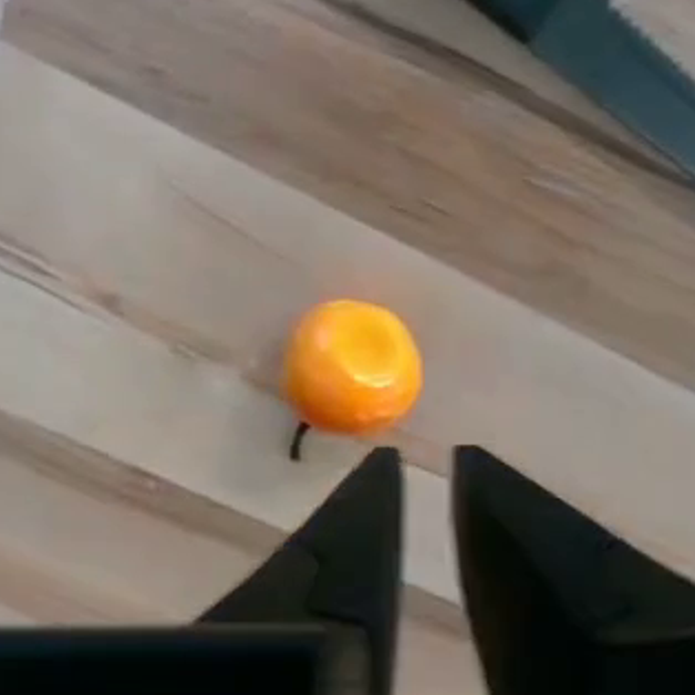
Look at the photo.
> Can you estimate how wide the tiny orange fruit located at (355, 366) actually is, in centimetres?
3.2 centimetres.
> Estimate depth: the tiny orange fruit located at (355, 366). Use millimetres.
157 millimetres.
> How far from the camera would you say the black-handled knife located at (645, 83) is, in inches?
6.0 inches.
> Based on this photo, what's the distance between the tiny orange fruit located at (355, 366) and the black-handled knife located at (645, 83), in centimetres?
8.7 centimetres.
